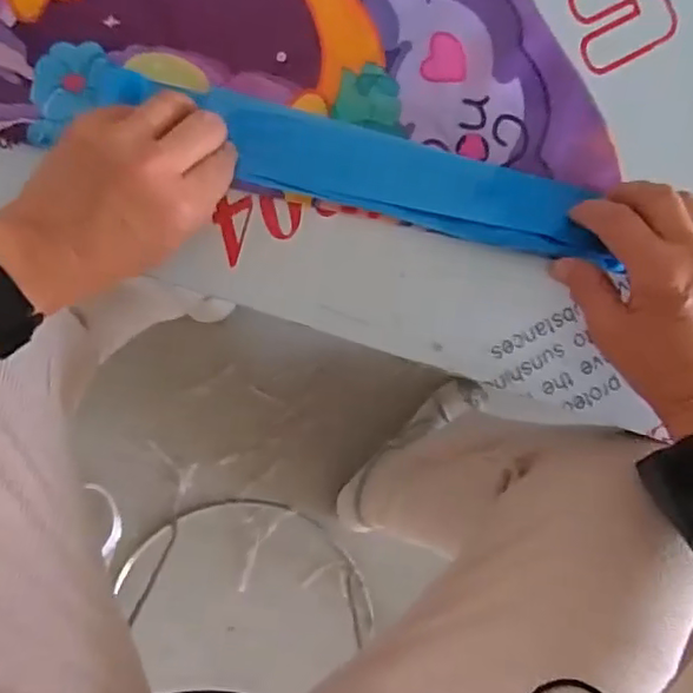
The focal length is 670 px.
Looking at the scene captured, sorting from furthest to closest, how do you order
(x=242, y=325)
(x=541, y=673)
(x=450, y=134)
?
(x=242, y=325), (x=450, y=134), (x=541, y=673)

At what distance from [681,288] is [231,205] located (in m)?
0.265

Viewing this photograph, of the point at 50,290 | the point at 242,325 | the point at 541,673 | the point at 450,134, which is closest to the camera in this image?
the point at 50,290

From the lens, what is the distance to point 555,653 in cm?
39.5

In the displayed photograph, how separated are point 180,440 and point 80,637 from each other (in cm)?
45.9

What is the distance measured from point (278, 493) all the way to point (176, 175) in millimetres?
605

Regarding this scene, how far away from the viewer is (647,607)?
403 millimetres

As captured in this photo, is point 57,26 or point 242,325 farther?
point 242,325

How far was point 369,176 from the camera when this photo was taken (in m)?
0.427

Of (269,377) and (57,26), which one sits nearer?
(57,26)

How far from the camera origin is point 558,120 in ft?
1.418

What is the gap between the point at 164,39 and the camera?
16.42 inches

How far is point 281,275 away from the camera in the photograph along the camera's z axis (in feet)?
1.419

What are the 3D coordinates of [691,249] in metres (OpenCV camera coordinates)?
(0.187, -0.053, 0.365)

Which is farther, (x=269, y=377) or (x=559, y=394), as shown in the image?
(x=269, y=377)

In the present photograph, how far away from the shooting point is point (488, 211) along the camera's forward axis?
43.2 cm

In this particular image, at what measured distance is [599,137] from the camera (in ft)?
1.420

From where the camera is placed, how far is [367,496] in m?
0.795

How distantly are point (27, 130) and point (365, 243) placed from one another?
215 mm

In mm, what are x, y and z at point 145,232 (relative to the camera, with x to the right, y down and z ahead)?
(-103, -58, 344)

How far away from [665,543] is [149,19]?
0.451 m

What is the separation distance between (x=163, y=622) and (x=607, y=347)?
0.719 m

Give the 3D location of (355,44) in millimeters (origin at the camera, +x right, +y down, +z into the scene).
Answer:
(6, -190, 423)
